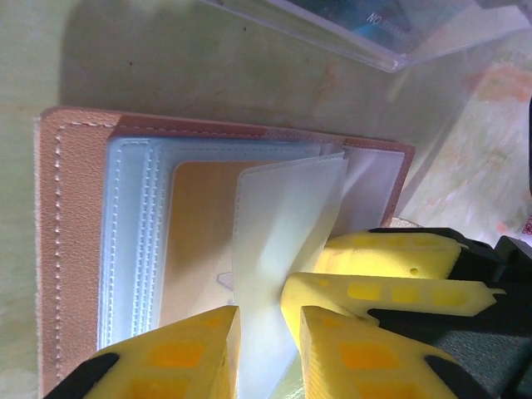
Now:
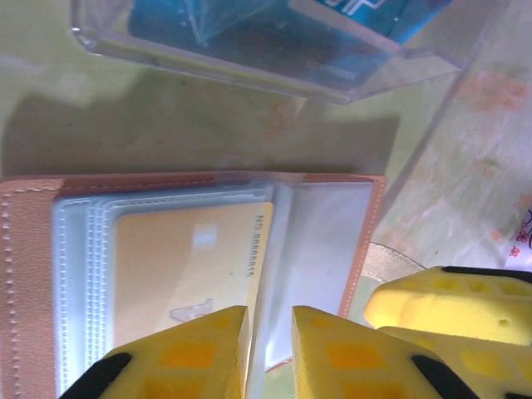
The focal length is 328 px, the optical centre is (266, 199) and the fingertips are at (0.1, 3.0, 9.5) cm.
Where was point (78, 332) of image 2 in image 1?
[125, 293]
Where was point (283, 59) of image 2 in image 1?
[347, 9]
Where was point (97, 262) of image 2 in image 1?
[152, 214]
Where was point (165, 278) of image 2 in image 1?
[215, 238]
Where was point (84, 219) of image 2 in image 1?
[141, 164]
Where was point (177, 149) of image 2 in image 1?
[231, 100]
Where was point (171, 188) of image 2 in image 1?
[225, 138]
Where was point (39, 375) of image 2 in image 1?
[80, 338]
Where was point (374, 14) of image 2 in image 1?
out of view
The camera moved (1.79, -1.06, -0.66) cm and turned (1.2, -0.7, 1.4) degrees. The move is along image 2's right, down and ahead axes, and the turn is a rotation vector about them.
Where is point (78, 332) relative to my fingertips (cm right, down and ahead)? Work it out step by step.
Same point in image 1: (125, 293)
Lens distortion: small
With the camera's turn undone = (125, 293) rotated by (-1.2, 0.7, -1.4) degrees = (131, 303)
Disparity in x = 131 - 78 = 53 px
Pixels from centre = 131 - 266 = -135 px
Depth = (focal length * move right - pixels from centre * move ahead) / disparity = (328 * 1.79 - (-135) * (-0.66)) / 53 = (587.12 - 89.1) / 53 = 498.02 / 53 = 9.4 cm
Right of the camera = (x - centre x) * depth / focal length = (78 - 266) * 9.4 / 328 = -5.4 cm
Down from the camera = (y - centre y) * depth / focal length = (332 - 199) * 9.4 / 328 = 3.8 cm
From the fingertips = (right, down, depth) - fingertips = (-5.4, 3.8, 9.4) - (0.1, 3.0, 9.5) = (-5.5, 0.8, -0.1) cm
Would the fingertips close on that exact spot? no
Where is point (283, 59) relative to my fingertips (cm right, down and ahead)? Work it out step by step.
Same point in image 1: (347, 9)
Lens distortion: small
With the camera's turn undone = (347, 9) rotated by (-1.2, 0.7, -1.4) degrees = (346, 16)
Disparity in x = 346 - 283 = 63 px
Pixels from centre = 346 - 266 = 80 px
Depth = (focal length * move right - pixels from centre * move ahead) / disparity = (328 * 1.79 - 80 * (-0.66)) / 63 = (587.12 - (-52.8)) / 63 = 639.92 / 63 = 10.2 cm
Right of the camera = (x - centre x) * depth / focal length = (283 - 266) * 10.2 / 328 = 0.5 cm
Down from the camera = (y - centre y) * depth / focal length = (59 - 199) * 10.2 / 328 = -4.4 cm
From the fingertips = (right, down, depth) - fingertips = (0.5, -4.4, 10.2) - (0.1, 3.0, 9.5) = (0.4, -7.4, 0.7) cm
Would the fingertips close on that exact spot? no
